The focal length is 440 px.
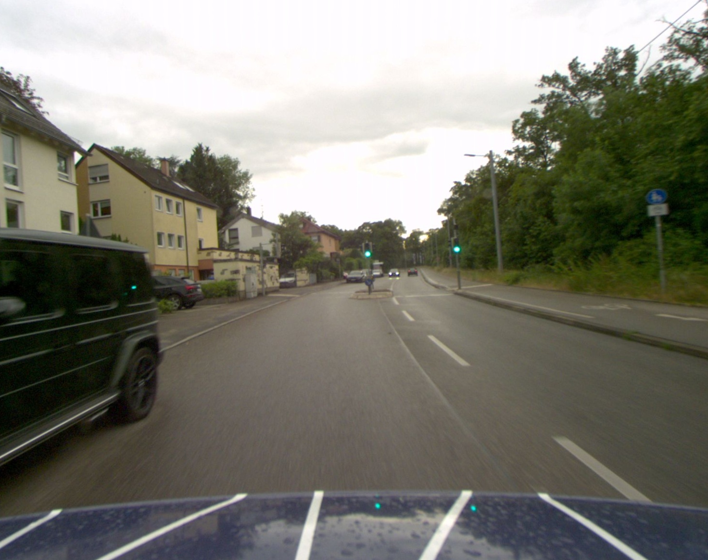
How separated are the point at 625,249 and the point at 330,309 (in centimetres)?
1122

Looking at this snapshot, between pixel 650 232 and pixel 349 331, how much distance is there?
42.1 ft

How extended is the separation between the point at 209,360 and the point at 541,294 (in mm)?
14190

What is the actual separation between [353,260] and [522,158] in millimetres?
31661

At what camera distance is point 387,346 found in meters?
9.32

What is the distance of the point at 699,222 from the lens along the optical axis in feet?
52.8

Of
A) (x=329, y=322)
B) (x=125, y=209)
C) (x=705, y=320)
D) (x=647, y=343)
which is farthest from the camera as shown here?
(x=125, y=209)

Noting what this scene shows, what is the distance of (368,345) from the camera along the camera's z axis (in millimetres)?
9588

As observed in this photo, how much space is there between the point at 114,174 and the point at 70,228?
1206 cm

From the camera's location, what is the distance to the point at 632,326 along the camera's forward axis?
9741 mm

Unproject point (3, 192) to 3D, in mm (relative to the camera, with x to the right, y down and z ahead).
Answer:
(-13597, -3350, 15770)

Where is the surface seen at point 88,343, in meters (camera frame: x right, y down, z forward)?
(-2.38, 0.56, 3.73)

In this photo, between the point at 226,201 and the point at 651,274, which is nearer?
the point at 651,274

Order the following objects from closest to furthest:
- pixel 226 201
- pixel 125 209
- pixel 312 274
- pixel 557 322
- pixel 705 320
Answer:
pixel 705 320 → pixel 557 322 → pixel 125 209 → pixel 312 274 → pixel 226 201

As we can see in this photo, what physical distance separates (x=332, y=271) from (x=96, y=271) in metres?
56.5

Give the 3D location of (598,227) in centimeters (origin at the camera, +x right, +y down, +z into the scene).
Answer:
(1013, -225, 1930)

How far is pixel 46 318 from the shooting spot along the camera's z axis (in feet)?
10.6

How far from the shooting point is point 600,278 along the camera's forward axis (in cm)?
1582

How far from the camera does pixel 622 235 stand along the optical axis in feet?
60.2

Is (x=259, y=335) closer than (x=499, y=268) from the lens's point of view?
Yes

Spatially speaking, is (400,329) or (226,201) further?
(226,201)

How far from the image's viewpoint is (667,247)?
15.7m

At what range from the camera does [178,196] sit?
33.0 meters
